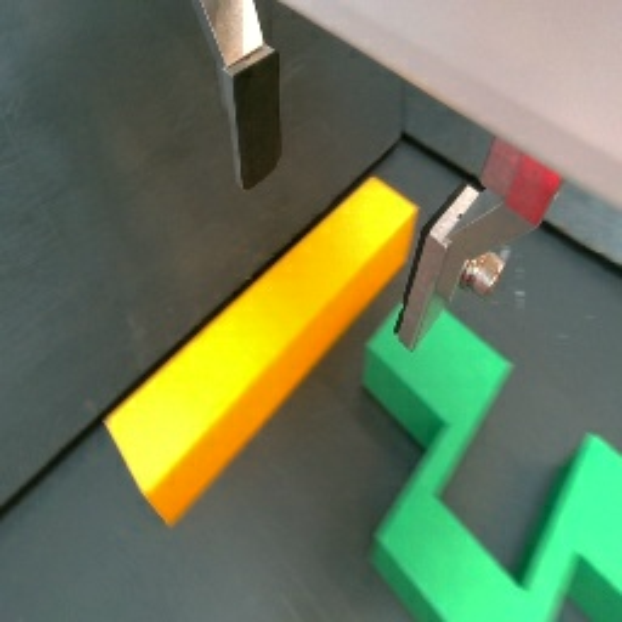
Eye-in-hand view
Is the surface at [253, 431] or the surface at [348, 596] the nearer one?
surface at [348, 596]
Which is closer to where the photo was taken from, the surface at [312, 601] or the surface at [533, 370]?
surface at [312, 601]
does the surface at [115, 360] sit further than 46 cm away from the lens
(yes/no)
No.
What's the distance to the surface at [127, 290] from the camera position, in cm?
22.0
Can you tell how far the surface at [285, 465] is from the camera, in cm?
20.6
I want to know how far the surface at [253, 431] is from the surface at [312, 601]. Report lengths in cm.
7.2
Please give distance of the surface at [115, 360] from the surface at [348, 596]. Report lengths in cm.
15.6
